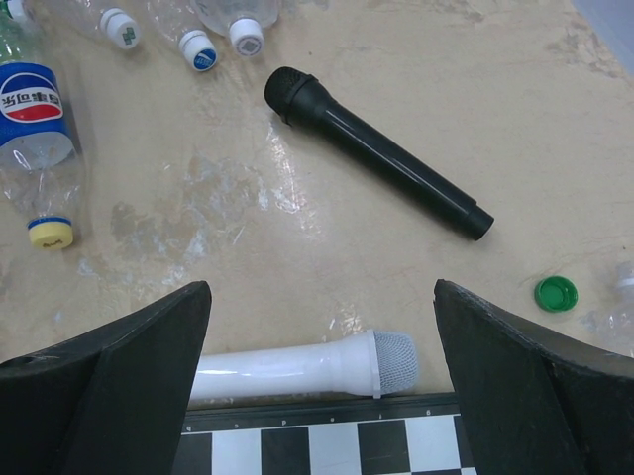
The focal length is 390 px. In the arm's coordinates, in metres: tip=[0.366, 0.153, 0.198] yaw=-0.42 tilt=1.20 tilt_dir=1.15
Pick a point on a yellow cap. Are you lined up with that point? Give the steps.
Yellow cap: at (53, 235)
Spot straight below the gripper: (324, 335)
Offset right in the picture ≈ -0.221 m
Offset up in the picture ≈ 0.076 m
Picture right, in the arm's axes = (cos(yaw), sin(yaw)) = (cos(-0.42), sin(-0.42)) = (0.913, -0.408)
Picture up, in the arm's axes = (-sin(yaw), cos(yaw)) = (0.408, 0.913)
Move = offset right × picture right + offset up × picture up = -0.221 × (0.913, -0.408) + 0.076 × (0.408, 0.913) = (-0.171, 0.160) m
New position = tip + move = (0.366, 0.153) + (-0.171, 0.160) = (0.195, 0.313) m
Distance to move = √((-0.171)² + 0.160²) = 0.234 m
Lined up (within 0.02 m)? 0.234 ≥ 0.02, so no
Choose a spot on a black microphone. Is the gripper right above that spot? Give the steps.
Black microphone: at (293, 93)
Spot straight below the gripper: (324, 335)
Offset right in the picture ≈ -0.026 m
Offset up in the picture ≈ 0.200 m
Picture right, in the arm's axes = (cos(yaw), sin(yaw)) = (cos(-0.42), sin(-0.42)) = (0.913, -0.408)
Picture up, in the arm's axes = (-sin(yaw), cos(yaw)) = (0.408, 0.913)
Move = offset right × picture right + offset up × picture up = -0.026 × (0.913, -0.408) + 0.200 × (0.408, 0.913) = (0.058, 0.193) m
New position = tip + move = (0.366, 0.153) + (0.058, 0.193) = (0.424, 0.346) m
Distance to move = √(0.058² + 0.193²) = 0.202 m
Lined up (within 0.02 m)? 0.202 ≥ 0.02, so no
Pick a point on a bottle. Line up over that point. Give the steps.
Bottle: at (41, 163)
Spot straight below the gripper: (324, 335)
Offset right in the picture ≈ -0.242 m
Offset up in the picture ≈ 0.140 m
Picture right, in the arm's axes = (cos(yaw), sin(yaw)) = (cos(-0.42), sin(-0.42)) = (0.913, -0.408)
Picture up, in the arm's axes = (-sin(yaw), cos(yaw)) = (0.408, 0.913)
Move = offset right × picture right + offset up × picture up = -0.242 × (0.913, -0.408) + 0.140 × (0.408, 0.913) = (-0.164, 0.227) m
New position = tip + move = (0.366, 0.153) + (-0.164, 0.227) = (0.202, 0.380) m
Distance to move = √((-0.164)² + 0.227²) = 0.280 m
Lined up before moving (within 0.02 m)? 0.280 ≥ 0.02, so no
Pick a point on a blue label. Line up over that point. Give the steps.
Blue label: at (32, 109)
Spot straight below the gripper: (324, 335)
Offset right in the picture ≈ -0.252 m
Offset up in the picture ≈ 0.186 m
Picture right, in the arm's axes = (cos(yaw), sin(yaw)) = (cos(-0.42), sin(-0.42)) = (0.913, -0.408)
Picture up, in the arm's axes = (-sin(yaw), cos(yaw)) = (0.408, 0.913)
Move = offset right × picture right + offset up × picture up = -0.252 × (0.913, -0.408) + 0.186 × (0.408, 0.913) = (-0.154, 0.273) m
New position = tip + move = (0.366, 0.153) + (-0.154, 0.273) = (0.212, 0.426) m
Distance to move = √((-0.154)² + 0.273²) = 0.313 m
Lined up before moving (within 0.02 m)? 0.313 ≥ 0.02, so no
